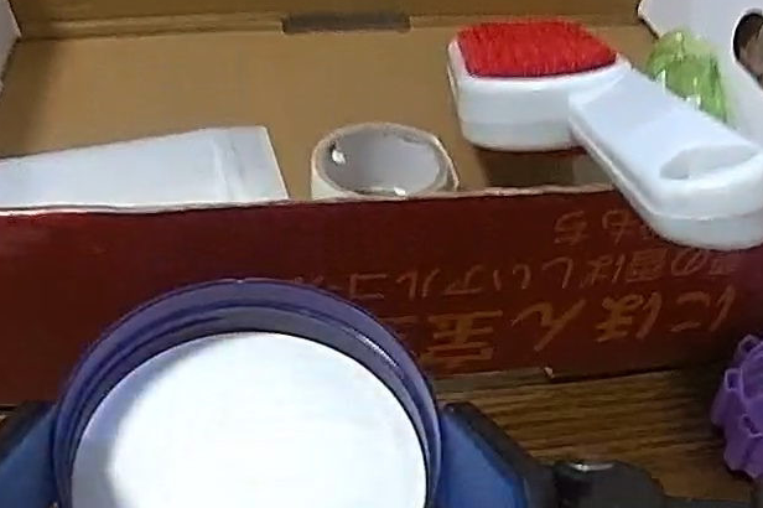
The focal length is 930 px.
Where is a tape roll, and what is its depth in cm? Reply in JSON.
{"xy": [379, 161], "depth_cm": 29.6}
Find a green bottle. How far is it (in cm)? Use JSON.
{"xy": [688, 67], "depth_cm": 32.8}
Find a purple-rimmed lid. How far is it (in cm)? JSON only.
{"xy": [248, 470], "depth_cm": 14.9}
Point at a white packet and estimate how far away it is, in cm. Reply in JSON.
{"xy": [130, 167], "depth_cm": 25.1}
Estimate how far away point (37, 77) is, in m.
0.388
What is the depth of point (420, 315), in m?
0.221
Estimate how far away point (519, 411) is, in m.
0.236
